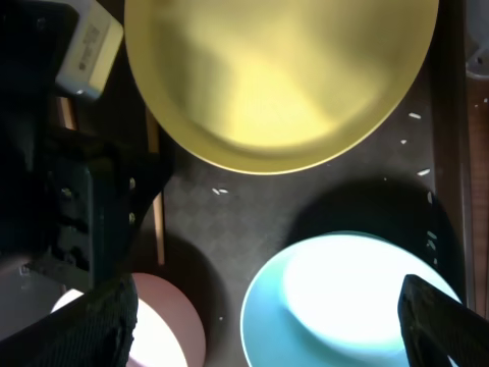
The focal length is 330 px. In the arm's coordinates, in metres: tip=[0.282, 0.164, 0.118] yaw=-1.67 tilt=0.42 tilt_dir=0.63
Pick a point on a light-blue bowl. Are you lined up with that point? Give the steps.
Light-blue bowl: pixel (344, 265)
Where the gripper would land: (320, 214)
Offset right in the picture: about 0.016 m
Offset up in the picture: about -0.032 m
Picture right, in the arm's axes = (cos(yaw), sin(yaw)) = (cos(-1.67), sin(-1.67)) = (-0.099, -0.995)
Picture up, in the arm's axes = (-sin(yaw), cos(yaw)) = (0.995, -0.099)
Move = offset right * picture right + offset up * picture up = 0.016 * (-0.099, -0.995) + (-0.032) * (0.995, -0.099) = (-0.033, -0.013) m
Target = tip + move = (0.282, 0.164) + (-0.033, -0.013) = (0.249, 0.151) m
Distance to move = sqrt((-0.033)^2 + (-0.013)^2) = 0.035 m
Lined up (within 0.02 m)? 0.035 >= 0.02, so no
